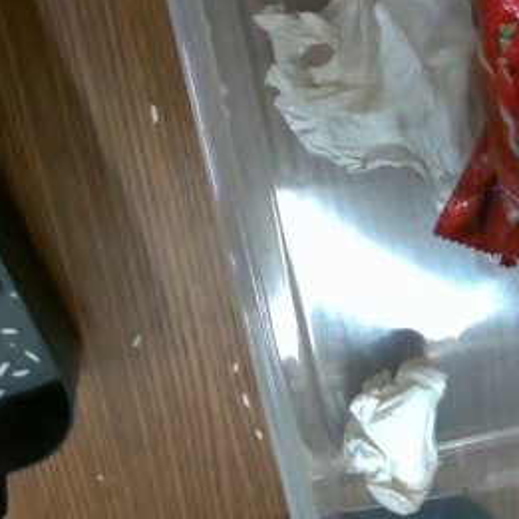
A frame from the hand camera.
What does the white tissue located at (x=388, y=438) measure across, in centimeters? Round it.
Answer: Best guess: 3 cm.
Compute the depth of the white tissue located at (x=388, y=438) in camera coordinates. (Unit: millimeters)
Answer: Estimated at 243 mm.
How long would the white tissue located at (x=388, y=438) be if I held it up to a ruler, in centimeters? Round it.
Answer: It comes to about 5 cm.
